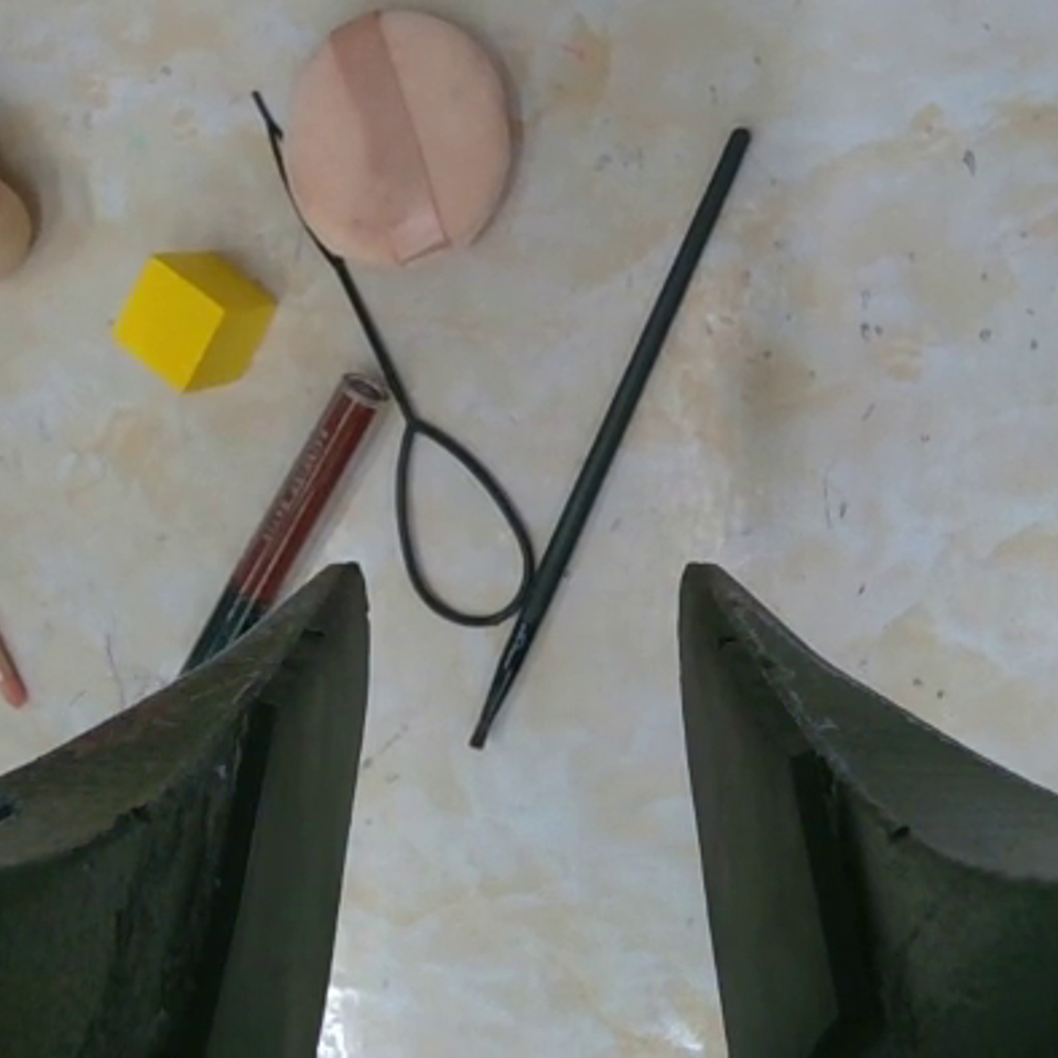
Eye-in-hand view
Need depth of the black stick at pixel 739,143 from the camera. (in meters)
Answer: About 0.26 meters from the camera.
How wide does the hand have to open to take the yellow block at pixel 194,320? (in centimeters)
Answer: The yellow block at pixel 194,320: about 3 centimeters.
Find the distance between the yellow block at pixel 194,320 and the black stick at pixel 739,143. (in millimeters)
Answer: 136 millimeters
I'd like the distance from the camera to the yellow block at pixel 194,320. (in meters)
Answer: It's roughly 0.28 meters from the lens.
